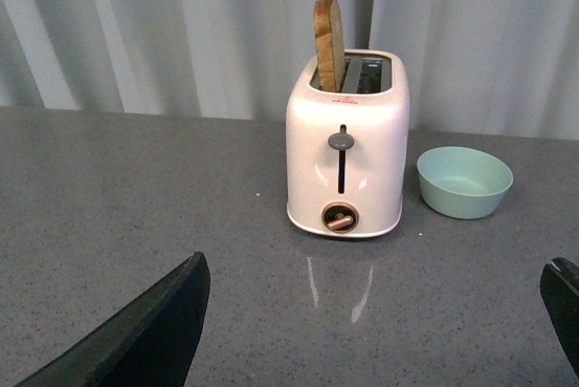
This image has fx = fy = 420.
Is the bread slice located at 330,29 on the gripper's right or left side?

left

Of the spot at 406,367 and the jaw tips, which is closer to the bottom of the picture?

the spot at 406,367

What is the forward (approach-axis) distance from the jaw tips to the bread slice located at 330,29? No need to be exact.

15 inches

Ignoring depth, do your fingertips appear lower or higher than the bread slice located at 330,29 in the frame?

lower

